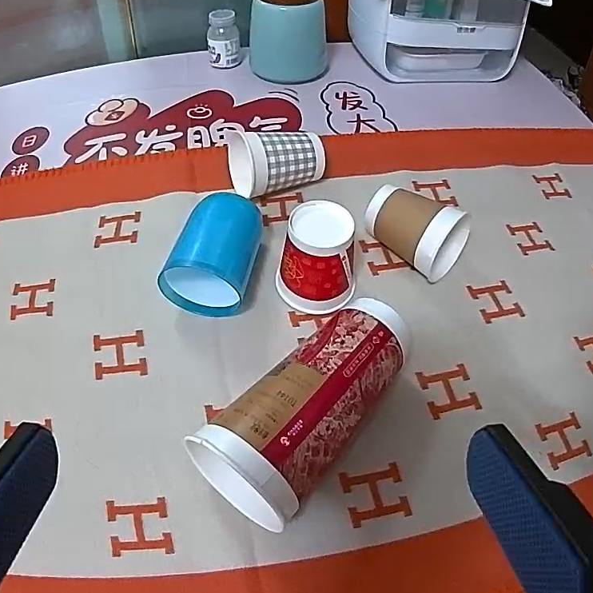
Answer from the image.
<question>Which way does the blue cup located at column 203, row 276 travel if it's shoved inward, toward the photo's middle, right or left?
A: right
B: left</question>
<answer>A</answer>
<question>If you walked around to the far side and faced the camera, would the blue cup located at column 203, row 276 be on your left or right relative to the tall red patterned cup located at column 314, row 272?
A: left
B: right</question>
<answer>B</answer>
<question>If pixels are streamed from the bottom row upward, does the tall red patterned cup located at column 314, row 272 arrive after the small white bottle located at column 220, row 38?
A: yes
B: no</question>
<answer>B</answer>
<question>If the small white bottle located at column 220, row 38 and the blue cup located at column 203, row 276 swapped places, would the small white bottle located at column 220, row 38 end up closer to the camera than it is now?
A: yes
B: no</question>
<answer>A</answer>
